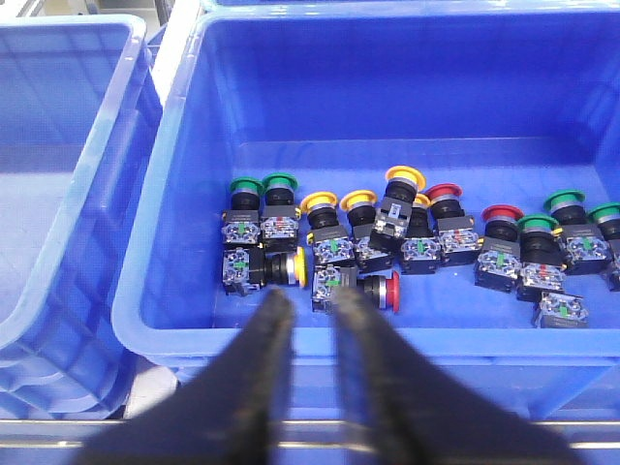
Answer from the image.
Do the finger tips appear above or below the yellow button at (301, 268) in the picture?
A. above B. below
B. below
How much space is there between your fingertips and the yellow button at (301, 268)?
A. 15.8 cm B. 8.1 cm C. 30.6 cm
C. 30.6 cm
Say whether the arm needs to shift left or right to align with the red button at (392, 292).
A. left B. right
B. right
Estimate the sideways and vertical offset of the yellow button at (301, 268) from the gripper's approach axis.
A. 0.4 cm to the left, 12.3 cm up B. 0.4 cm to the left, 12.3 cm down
B. 0.4 cm to the left, 12.3 cm down
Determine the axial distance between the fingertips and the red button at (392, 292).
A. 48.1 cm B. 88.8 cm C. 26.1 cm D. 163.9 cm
C. 26.1 cm
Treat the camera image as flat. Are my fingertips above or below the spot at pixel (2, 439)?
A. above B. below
A. above
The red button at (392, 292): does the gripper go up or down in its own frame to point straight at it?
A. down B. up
A. down
